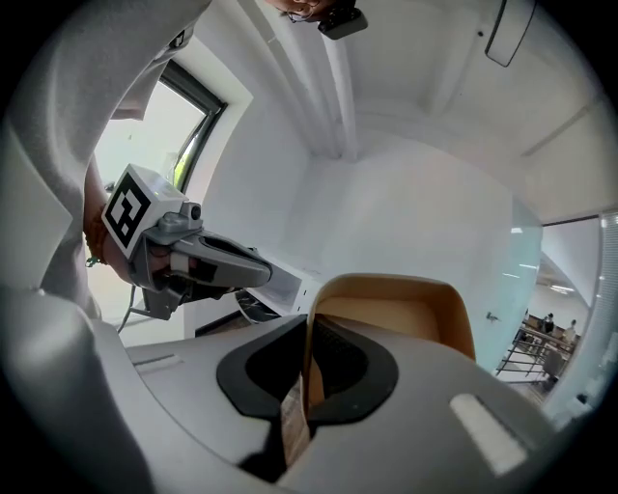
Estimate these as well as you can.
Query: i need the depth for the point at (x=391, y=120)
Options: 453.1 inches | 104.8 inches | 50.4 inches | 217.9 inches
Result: 50.4 inches
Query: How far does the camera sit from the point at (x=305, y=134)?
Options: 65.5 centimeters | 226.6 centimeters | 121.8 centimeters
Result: 121.8 centimeters
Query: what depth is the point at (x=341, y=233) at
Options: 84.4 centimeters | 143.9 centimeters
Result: 143.9 centimeters
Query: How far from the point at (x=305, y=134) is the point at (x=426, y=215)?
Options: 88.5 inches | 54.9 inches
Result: 54.9 inches
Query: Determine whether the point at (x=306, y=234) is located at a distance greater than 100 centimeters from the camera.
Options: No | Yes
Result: Yes
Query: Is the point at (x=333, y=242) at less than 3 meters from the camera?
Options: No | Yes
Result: Yes
